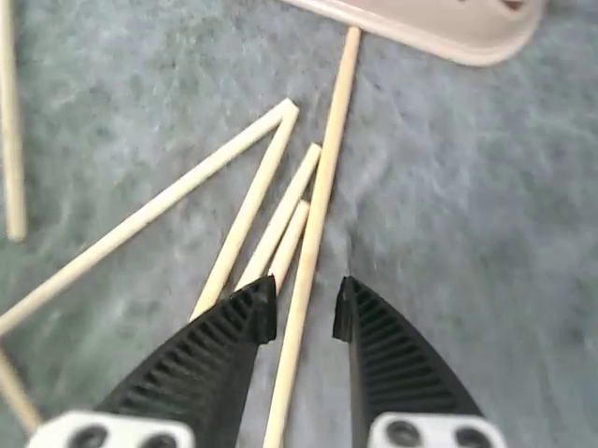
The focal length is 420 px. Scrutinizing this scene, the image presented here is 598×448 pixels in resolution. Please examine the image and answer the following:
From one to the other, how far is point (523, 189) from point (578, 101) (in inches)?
1.44

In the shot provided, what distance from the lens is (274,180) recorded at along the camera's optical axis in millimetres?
157

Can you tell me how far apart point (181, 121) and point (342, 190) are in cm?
6.7

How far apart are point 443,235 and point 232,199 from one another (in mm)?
78

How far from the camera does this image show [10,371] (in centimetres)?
16.3

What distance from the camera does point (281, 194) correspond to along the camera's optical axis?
0.509 feet

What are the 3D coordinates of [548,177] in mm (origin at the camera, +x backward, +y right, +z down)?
(-147, 84, -16)

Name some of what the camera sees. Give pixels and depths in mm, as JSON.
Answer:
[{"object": "chopstick", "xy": [322, 178], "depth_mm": 151}]

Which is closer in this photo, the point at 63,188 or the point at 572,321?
the point at 572,321

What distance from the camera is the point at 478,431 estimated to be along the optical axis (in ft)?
0.254

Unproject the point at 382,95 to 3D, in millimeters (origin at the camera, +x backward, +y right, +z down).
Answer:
(-154, 27, -47)

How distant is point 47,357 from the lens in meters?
0.162

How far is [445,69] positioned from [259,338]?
11.4 centimetres

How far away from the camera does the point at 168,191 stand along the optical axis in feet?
0.523

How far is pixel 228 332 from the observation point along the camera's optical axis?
0.335 feet

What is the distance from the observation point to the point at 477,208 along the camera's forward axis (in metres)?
0.149

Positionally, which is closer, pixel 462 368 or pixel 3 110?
pixel 462 368

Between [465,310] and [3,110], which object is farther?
[3,110]
